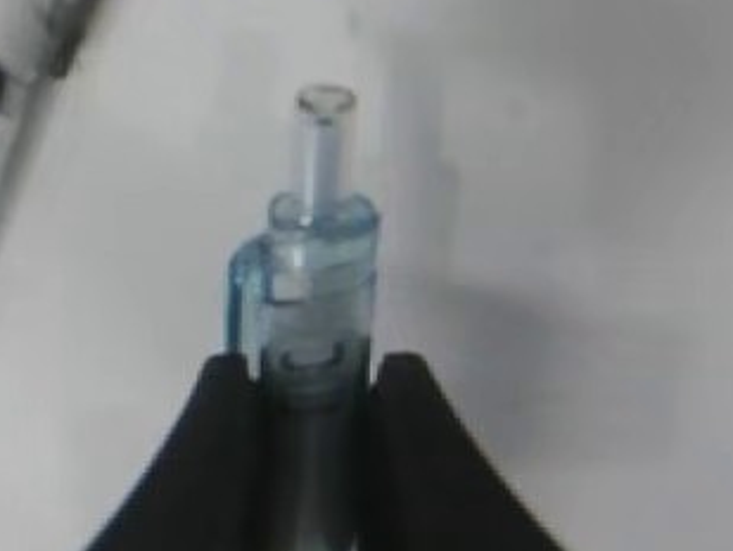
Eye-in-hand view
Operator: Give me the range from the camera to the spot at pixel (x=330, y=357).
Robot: roughly 0.109m
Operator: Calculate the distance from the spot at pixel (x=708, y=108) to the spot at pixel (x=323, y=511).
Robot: roughly 0.059m
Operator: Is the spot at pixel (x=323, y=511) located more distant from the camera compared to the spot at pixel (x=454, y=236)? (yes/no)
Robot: no
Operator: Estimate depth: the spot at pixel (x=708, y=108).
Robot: roughly 0.126m
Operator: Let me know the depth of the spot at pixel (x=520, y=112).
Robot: roughly 0.128m
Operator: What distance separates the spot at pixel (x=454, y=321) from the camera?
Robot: roughly 0.142m
